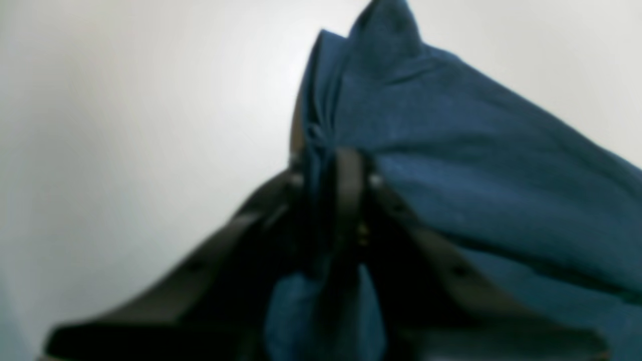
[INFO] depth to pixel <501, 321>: 5.0cm
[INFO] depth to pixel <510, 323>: 5.0cm
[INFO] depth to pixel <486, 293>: 5.7cm
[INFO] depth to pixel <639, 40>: 18.4cm
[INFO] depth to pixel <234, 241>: 7.1cm
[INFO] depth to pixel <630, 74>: 17.9cm
